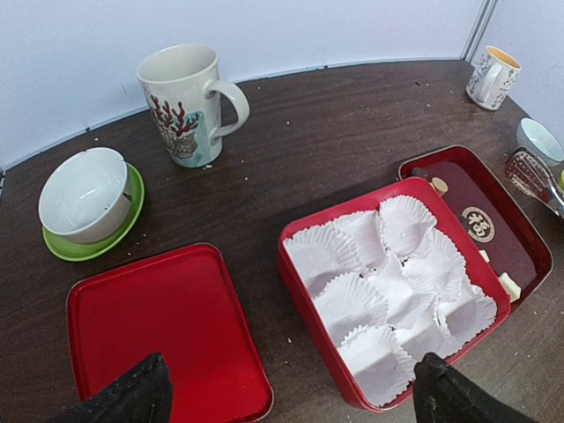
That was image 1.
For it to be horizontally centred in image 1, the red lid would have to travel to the right.
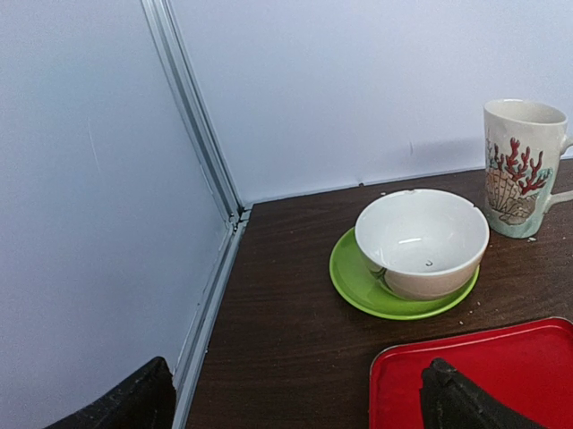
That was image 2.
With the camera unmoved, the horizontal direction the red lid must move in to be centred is left.
